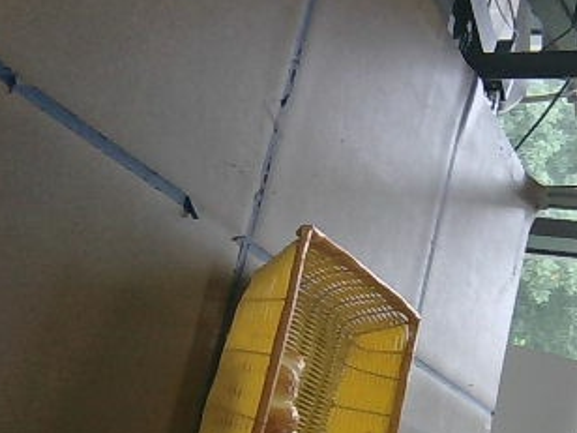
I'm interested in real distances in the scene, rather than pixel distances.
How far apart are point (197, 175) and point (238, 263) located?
0.258 feet

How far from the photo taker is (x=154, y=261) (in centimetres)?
58.0

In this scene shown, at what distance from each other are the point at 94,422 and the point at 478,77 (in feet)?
2.041

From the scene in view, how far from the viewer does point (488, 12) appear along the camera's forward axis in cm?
100.1

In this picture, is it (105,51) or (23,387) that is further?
(105,51)

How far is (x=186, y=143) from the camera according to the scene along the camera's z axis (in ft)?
1.975

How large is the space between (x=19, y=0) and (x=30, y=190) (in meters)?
0.103

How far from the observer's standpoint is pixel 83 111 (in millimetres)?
533

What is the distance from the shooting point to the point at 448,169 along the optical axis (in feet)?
3.051

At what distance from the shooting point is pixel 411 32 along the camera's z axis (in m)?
0.854

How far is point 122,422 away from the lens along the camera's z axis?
56.1 cm

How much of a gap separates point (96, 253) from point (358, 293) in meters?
0.281

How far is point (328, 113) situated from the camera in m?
0.736

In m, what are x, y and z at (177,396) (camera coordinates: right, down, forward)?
(-0.077, 0.125, 0.602)

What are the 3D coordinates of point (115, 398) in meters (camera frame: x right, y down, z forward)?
(-0.110, 0.116, 0.555)

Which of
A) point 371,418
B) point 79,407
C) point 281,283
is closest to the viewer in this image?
point 79,407

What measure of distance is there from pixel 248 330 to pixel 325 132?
0.195 meters

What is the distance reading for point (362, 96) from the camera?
780 millimetres

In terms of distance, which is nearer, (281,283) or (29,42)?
(29,42)

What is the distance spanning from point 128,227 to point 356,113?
282 mm

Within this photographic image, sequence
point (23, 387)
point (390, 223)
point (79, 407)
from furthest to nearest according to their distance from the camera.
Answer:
point (390, 223), point (79, 407), point (23, 387)

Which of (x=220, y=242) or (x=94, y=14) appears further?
(x=220, y=242)

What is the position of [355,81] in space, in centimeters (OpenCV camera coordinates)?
(5.8, -11.7, 77.0)
